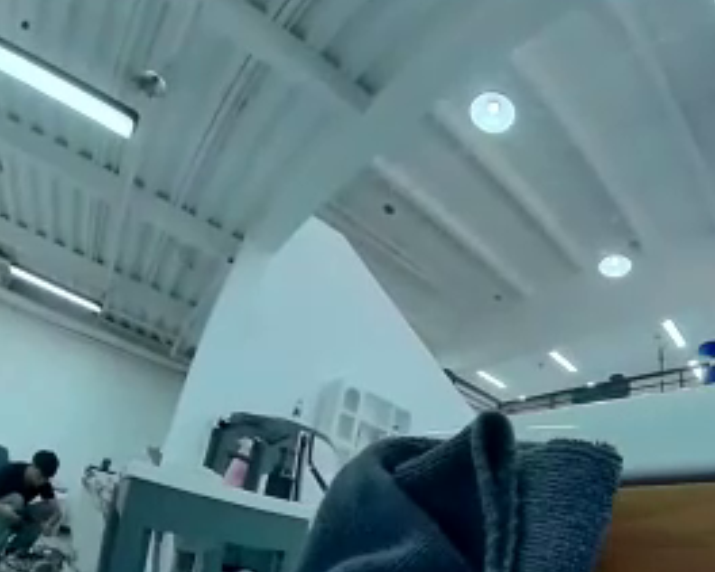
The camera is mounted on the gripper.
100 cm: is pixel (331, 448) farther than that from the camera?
yes
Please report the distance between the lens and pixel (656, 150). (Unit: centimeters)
495.9 cm
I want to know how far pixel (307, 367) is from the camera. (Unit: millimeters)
4131 mm
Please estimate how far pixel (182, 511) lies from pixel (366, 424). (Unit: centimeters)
359.2 cm
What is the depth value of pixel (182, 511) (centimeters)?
75.0 cm
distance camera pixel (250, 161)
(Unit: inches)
122.9 in
